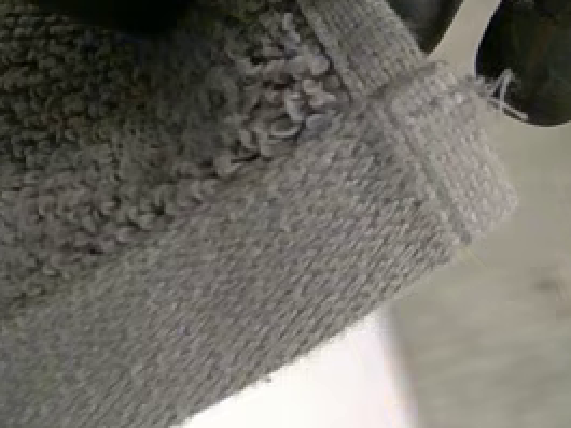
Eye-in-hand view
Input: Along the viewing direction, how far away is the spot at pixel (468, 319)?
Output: 0.541 meters.
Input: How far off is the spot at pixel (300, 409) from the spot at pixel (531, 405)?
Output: 0.159 meters.
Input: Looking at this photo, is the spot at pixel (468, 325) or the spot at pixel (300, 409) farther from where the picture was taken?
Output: The spot at pixel (468, 325).
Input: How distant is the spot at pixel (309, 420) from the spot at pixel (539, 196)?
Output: 0.191 meters.
